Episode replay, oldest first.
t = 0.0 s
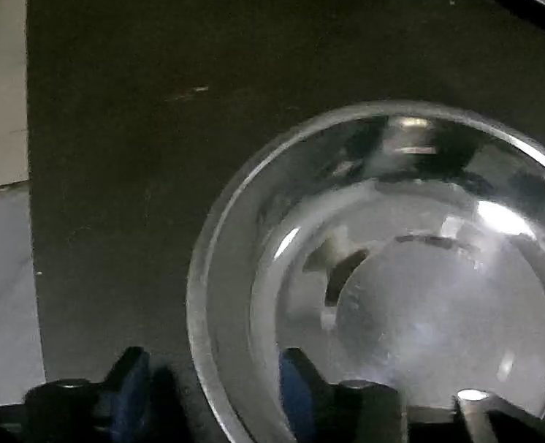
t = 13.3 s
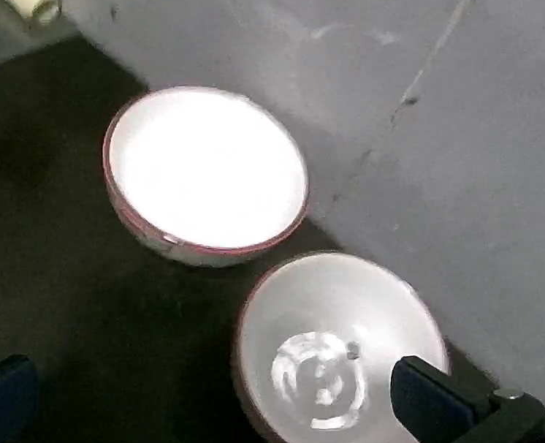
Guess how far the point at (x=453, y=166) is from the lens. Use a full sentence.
The depth of the point at (x=453, y=166) is 9.2 inches.
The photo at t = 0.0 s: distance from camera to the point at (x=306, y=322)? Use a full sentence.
Relative to the camera, the point at (x=306, y=322) sits at a depth of 7.6 inches.
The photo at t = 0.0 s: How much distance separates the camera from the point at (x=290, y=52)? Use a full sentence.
The point at (x=290, y=52) is at a depth of 11.2 inches.
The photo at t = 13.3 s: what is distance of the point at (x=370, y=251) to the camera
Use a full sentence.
The distance between the lens and the point at (x=370, y=251) is 11.4 inches.
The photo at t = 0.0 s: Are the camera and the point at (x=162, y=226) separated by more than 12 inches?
No
